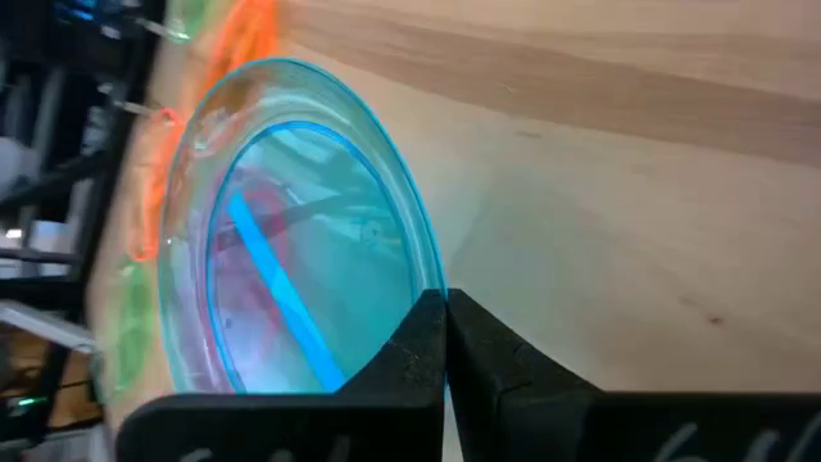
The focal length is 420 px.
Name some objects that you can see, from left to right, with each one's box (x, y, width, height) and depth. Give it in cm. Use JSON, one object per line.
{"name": "green plastic object", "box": [104, 257, 51, 143], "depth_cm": 45.1}
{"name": "orange plastic object", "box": [126, 108, 59, 154], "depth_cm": 45.7}
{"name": "orange plastic object", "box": [199, 0, 78, 99], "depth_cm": 34.6}

